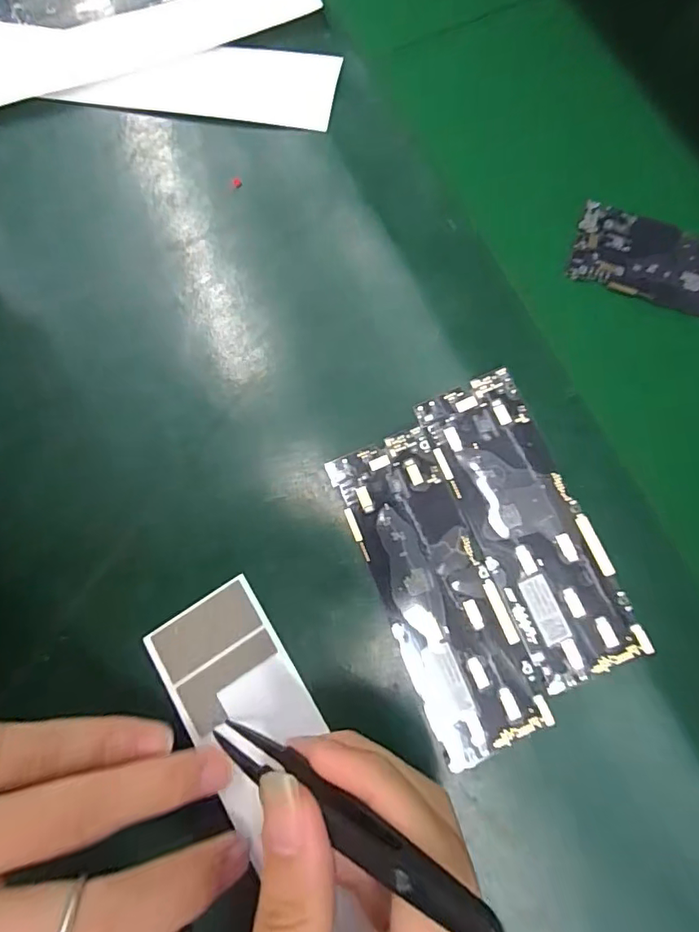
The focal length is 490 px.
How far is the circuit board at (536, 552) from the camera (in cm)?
20.4
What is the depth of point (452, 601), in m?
0.197
